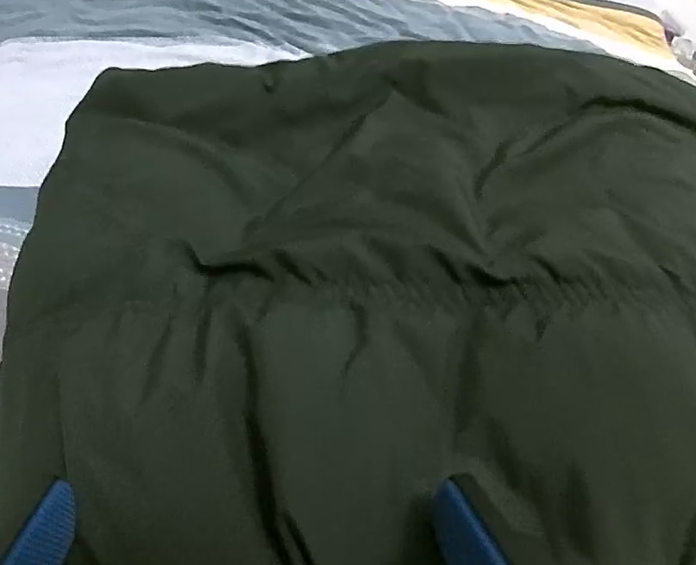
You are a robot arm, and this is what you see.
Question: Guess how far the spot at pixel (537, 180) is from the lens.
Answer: 194 mm

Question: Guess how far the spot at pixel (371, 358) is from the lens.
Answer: 141 mm

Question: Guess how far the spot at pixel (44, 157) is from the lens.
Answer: 408 mm

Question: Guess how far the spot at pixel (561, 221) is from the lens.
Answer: 174 mm

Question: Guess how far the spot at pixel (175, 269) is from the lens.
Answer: 168 mm

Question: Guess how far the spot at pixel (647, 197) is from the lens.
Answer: 183 mm

